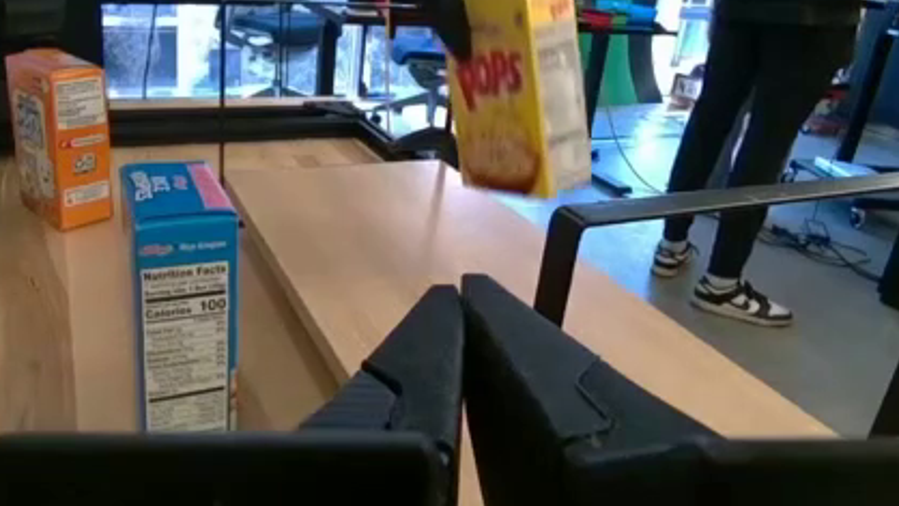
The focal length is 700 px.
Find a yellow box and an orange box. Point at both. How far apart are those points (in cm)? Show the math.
Yellow box: at (517, 85), depth ≈ 40.2 cm
Orange box: at (56, 93), depth ≈ 49.3 cm
Offset across the image ≈ 31.1 cm
Depth offset = 49.3 − 40.2 = 9.1 cm
Straight-line distance = √(offset across the image² + depth offset²) = √(31.1² + 9.1²) = 32.4 cm
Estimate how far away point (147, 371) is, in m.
0.301
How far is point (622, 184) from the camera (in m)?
3.231
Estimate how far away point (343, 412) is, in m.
0.064
